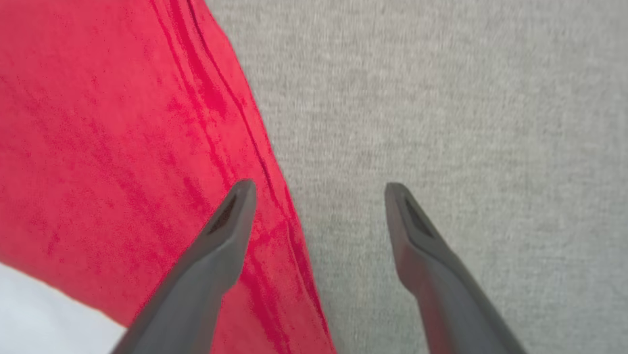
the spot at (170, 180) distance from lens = 14.1 cm.
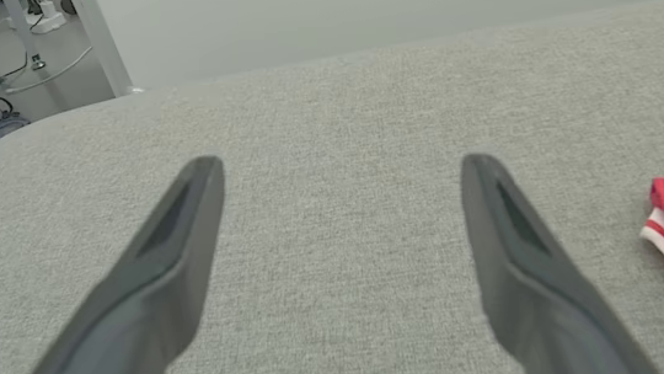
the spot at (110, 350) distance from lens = 7.0 cm.
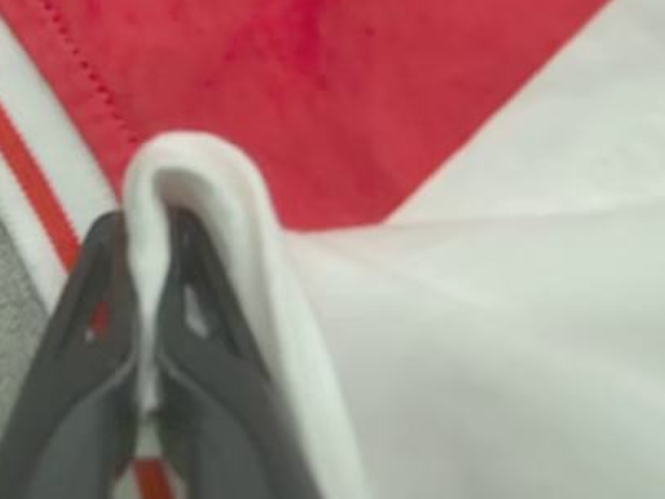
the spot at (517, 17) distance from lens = 11.4 cm.
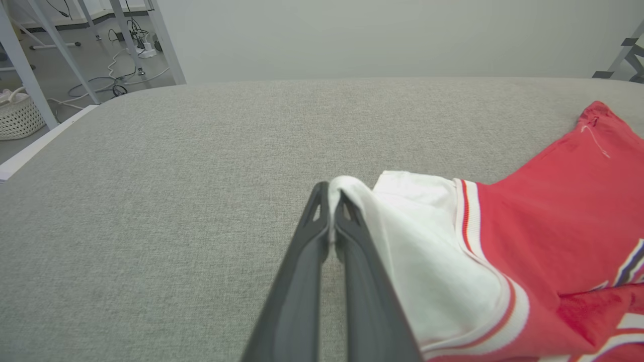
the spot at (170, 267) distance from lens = 17.0 cm.
